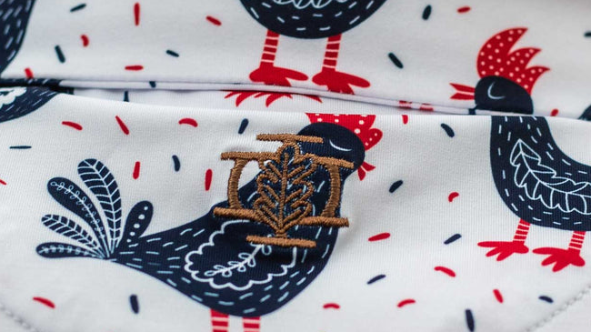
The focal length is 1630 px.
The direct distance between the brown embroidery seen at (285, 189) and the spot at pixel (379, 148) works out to 2.3 centimetres.
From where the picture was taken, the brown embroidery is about 34.7 centimetres away.
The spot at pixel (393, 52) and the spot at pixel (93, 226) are 7.8 centimetres apart.
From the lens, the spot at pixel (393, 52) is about 36.3 centimetres away.
